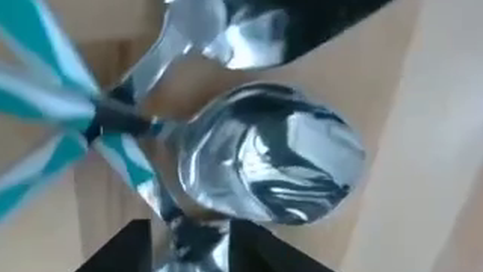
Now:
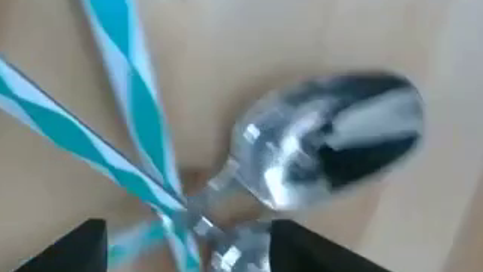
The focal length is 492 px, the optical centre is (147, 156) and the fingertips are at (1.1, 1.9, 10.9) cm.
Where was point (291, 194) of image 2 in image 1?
[262, 47]
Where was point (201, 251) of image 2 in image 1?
[155, 157]
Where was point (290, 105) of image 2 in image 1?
out of view
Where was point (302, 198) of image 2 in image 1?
[282, 56]
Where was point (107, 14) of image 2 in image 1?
out of view
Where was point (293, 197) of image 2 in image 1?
[266, 51]
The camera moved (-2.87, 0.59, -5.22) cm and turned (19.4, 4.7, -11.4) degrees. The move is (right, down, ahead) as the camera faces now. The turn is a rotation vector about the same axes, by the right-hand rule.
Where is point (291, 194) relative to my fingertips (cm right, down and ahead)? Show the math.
Match in image 1: (262, 47)
Lens distortion: small
Without the rotation = (262, 47) rotated by (-19.4, -4.7, 11.4) degrees = (221, 235)
Disparity in x = 221 - 291 = -70 px
Pixels from centre = 221 - 147 = 74 px
Depth = (focal length · move right - pixels from centre · move ahead) / disparity = (492 · (-2.87) - 74 · (-5.22)) / (-70) = (-1412.04 - (-386.28)) / (-70) = -1025.76 / (-70) = 14.7 cm
Right of the camera = (x - centre x) · depth / focal length = (291 - 147) · 14.7 / 492 = 4.3 cm
Down from the camera = (y - centre y) · depth / focal length = (194 - 156) · 14.7 / 492 = 1.1 cm
From the fingertips = (right, down, depth) - fingertips = (4.3, 1.1, 14.7) - (1.1, 1.9, 10.9) = (3.2, -0.8, 3.8) cm
Between the fingers? no
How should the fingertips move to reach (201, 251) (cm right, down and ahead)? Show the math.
Match in image 1: (155, 157)
Lens distortion: small
Without the rotation = (155, 157) rotated by (-19.4, -4.7, 11.4) degrees = (96, 327)
Disparity in x = 96 - 201 = -105 px
Pixels from centre = 96 - 147 = -51 px
Depth = (focal length · move right - pixels from centre · move ahead) / disparity = (492 · (-2.87) - (-51) · (-5.22)) / (-105) = (-1412.04 - 266.22) / (-105) = -1678.26 / (-105) = 16.0 cm
Right of the camera = (x - centre x) · depth / focal length = (201 - 147) · 16.0 / 492 = 1.8 cm
Down from the camera = (y - centre y) · depth / focal length = (251 - 156) · 16.0 / 492 = 3.1 cm
From the fingertips = (right, down, depth) - fingertips = (1.8, 3.1, 16.0) - (1.1, 1.9, 10.9) = (0.7, 1.2, 5.1) cm
Between the fingers? no
